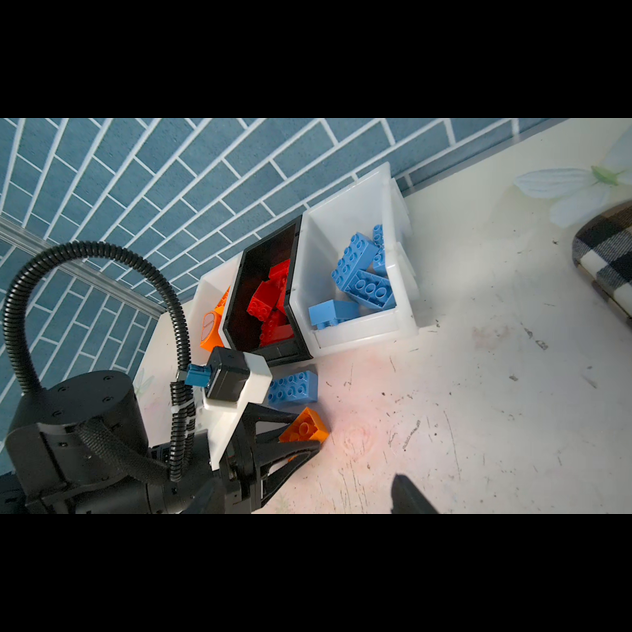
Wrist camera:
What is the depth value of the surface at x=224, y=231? 53.7 cm.
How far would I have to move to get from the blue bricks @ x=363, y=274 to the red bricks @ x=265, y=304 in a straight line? 14.1 cm.
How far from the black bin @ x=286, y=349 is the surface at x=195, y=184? 31.9 cm.
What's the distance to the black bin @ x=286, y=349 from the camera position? 34.0 cm.
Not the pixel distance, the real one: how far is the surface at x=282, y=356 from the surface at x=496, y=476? 23.7 cm.
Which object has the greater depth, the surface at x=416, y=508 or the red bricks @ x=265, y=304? The red bricks @ x=265, y=304.
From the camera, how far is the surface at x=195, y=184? 45.7 cm.
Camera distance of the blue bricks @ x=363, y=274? 34.7 cm.
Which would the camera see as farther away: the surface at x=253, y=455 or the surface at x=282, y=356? The surface at x=282, y=356.
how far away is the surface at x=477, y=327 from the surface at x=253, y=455 22.8 cm.
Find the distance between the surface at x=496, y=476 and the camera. 20.2 cm.
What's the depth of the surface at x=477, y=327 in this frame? 26.1 cm.
